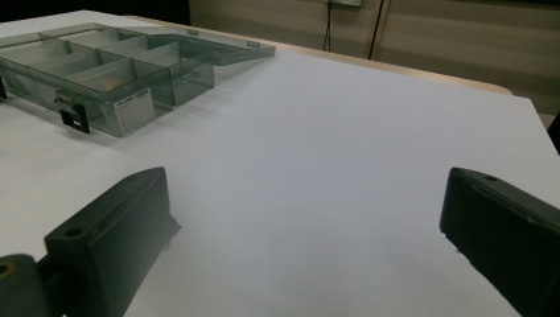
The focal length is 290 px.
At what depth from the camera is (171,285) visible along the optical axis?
136 mm

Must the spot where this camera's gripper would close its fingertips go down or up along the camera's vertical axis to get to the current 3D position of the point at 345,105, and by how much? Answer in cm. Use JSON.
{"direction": "up", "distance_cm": 6.1}

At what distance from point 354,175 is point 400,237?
5.7 cm

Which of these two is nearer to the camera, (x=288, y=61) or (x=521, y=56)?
(x=288, y=61)

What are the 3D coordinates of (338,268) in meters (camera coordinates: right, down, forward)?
(0.030, 0.057, 0.147)

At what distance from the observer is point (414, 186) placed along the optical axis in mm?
200

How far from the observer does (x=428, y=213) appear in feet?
0.592

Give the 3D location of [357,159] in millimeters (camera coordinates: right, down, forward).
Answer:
(60, 1, 223)

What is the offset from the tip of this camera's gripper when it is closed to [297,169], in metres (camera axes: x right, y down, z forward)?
(0.004, 0.002, 0.097)

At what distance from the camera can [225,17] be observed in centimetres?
161.1

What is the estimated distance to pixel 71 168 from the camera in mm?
199

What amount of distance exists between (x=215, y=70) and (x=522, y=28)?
1.434m

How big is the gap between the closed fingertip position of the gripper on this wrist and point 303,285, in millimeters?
62

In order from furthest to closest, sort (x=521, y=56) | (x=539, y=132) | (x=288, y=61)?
(x=521, y=56), (x=288, y=61), (x=539, y=132)

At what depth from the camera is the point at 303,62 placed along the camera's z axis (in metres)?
0.394

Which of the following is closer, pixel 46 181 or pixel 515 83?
pixel 46 181

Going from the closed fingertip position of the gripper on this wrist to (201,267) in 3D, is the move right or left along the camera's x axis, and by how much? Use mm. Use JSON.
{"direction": "left", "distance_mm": 48}

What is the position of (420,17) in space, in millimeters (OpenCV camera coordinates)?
(641, -637, 1295)

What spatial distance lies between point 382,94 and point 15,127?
1.146ft

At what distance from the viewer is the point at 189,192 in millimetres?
186

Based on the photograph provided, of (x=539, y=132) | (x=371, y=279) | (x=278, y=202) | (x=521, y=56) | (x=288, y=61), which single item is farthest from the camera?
(x=521, y=56)

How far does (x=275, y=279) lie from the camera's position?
14.1 centimetres

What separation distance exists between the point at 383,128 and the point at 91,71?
0.845 ft

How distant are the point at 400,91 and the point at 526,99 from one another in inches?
5.77

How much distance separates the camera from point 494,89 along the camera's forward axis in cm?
41.9

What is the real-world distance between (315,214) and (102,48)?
10.73 inches

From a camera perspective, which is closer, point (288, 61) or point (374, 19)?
point (288, 61)
